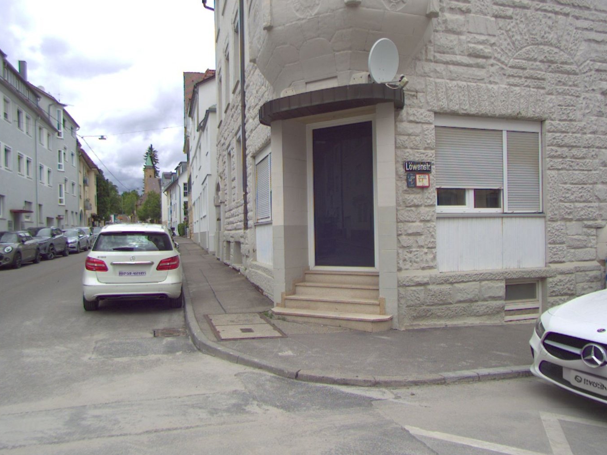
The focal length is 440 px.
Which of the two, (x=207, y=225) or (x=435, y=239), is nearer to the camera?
(x=435, y=239)

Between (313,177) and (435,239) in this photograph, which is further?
(313,177)

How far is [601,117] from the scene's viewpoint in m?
8.53

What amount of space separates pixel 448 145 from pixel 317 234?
246 cm

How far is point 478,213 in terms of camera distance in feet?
24.0

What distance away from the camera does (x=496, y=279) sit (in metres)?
7.33

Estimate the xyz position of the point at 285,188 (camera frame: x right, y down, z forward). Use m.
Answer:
(-0.31, -0.61, 7.22)

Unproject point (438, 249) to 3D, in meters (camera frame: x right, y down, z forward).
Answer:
(2.10, 0.34, 7.12)

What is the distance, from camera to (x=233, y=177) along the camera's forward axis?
1291 cm

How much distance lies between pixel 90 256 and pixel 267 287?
10.3 feet

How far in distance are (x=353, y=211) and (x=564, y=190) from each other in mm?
3802

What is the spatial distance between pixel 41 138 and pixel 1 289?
28035 millimetres

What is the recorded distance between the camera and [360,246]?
23.4ft

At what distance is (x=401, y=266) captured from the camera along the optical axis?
6774 millimetres

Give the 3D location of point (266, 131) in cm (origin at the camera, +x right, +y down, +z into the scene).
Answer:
(-61, -152, 725)

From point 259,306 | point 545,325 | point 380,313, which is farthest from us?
point 259,306

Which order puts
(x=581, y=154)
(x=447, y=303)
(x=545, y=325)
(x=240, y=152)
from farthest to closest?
1. (x=240, y=152)
2. (x=581, y=154)
3. (x=447, y=303)
4. (x=545, y=325)

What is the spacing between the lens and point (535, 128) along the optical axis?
7956 mm

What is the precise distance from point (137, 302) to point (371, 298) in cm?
462

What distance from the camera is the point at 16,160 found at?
27.4 meters

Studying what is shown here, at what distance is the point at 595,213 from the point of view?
8334 mm

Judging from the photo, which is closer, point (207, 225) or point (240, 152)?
point (240, 152)

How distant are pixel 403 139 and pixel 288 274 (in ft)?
8.81
